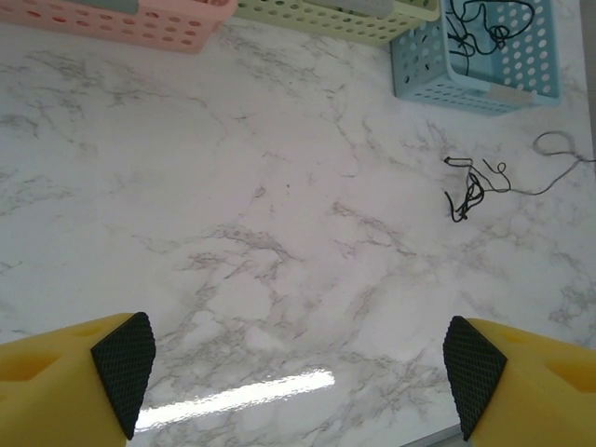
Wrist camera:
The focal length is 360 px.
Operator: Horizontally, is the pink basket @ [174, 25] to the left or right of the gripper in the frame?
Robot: Left.
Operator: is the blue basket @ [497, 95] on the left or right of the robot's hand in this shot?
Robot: Right.
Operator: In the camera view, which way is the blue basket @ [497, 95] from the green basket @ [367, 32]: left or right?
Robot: Right.
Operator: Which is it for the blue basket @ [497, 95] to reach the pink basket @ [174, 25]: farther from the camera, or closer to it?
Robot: Closer.
